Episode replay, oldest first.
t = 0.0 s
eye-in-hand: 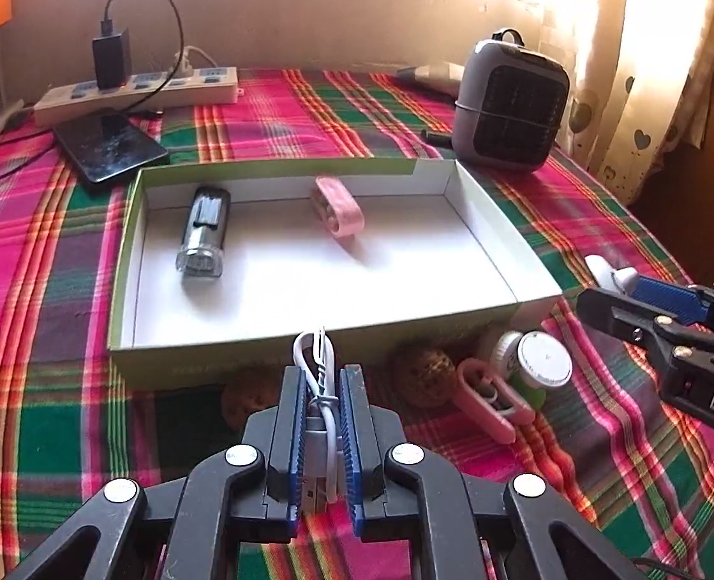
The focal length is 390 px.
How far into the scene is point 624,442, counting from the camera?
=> 7.5 in
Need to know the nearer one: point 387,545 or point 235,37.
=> point 387,545
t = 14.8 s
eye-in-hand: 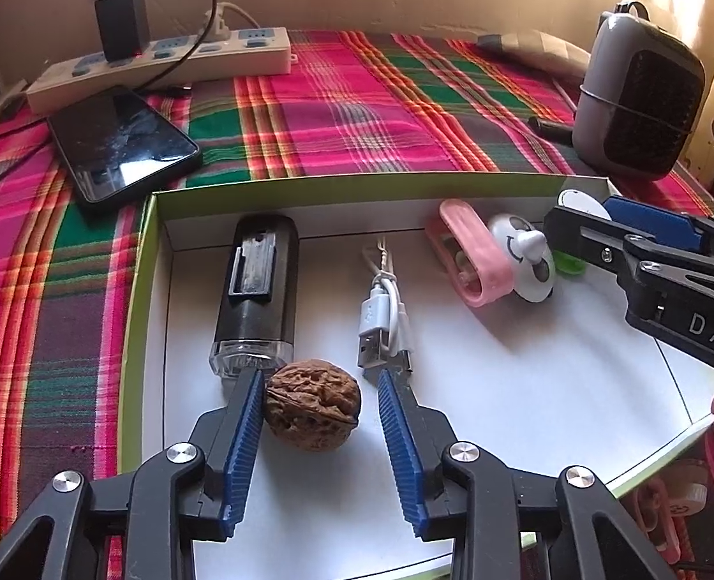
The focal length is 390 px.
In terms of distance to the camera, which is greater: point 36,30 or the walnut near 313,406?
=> point 36,30
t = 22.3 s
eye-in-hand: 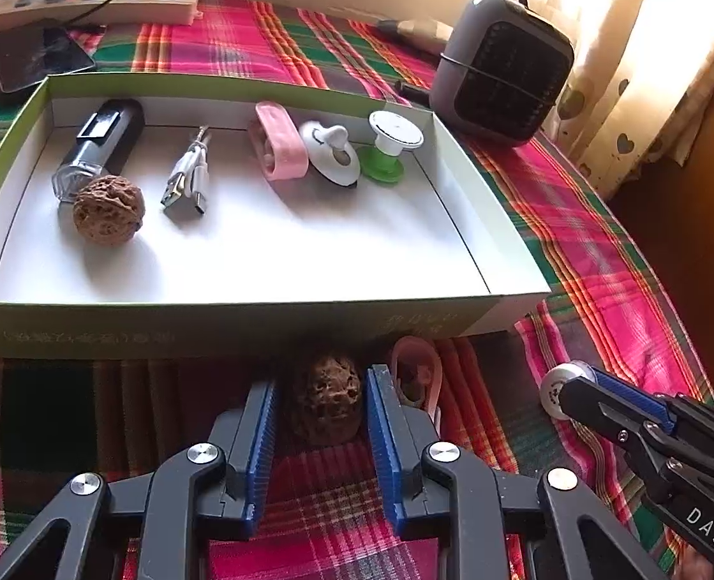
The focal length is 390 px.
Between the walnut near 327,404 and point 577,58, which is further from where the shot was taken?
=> point 577,58
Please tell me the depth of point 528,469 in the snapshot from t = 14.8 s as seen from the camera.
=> 5.0 in
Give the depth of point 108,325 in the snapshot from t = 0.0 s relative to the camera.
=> 7.2 in
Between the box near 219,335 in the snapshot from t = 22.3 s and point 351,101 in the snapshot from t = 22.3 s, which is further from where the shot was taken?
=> point 351,101 in the snapshot from t = 22.3 s
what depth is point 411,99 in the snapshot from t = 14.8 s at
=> 11.6 in
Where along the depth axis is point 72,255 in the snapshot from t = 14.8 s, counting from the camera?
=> 6.3 in
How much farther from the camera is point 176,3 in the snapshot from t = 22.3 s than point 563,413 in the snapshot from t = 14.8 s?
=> 5.2 in
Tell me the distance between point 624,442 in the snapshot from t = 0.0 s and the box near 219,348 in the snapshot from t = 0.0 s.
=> 9.4 in
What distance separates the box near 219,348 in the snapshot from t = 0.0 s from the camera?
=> 6.0 in
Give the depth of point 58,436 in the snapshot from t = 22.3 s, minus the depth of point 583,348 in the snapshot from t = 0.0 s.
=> -5.7 in
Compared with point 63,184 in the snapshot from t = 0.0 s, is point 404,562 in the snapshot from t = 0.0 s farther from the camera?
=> no
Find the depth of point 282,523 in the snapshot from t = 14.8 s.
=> 4.2 in
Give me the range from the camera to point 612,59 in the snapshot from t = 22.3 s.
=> 15.3 in
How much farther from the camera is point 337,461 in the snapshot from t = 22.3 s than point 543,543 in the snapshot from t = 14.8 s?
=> 2.5 in
